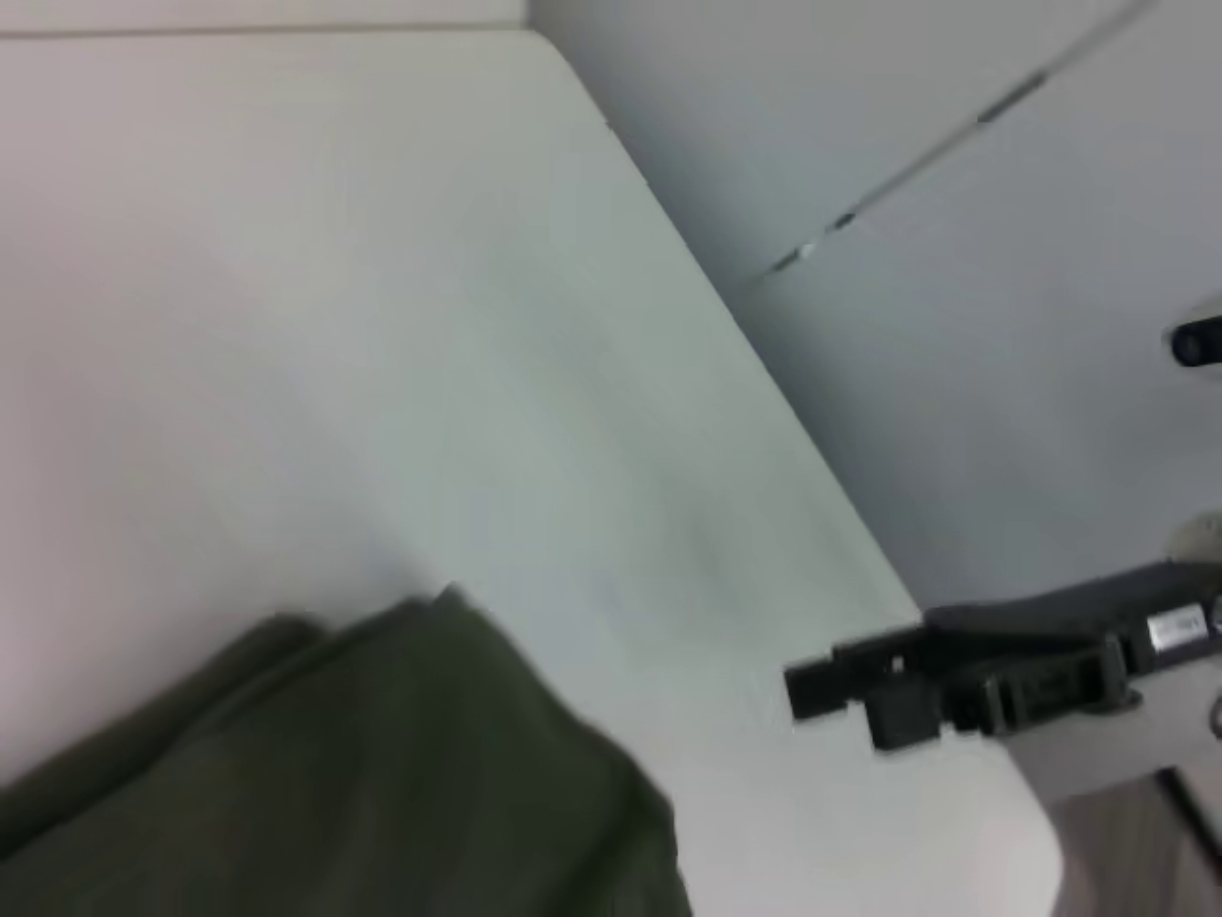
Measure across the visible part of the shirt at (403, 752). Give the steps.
Real size: about 17.5 cm
Opposite edges: (60, 752), (625, 752)
Apparent size = 625 - 60 = 565 px
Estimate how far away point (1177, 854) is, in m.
2.256
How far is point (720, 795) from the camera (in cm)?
49.3
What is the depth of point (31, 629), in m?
0.325
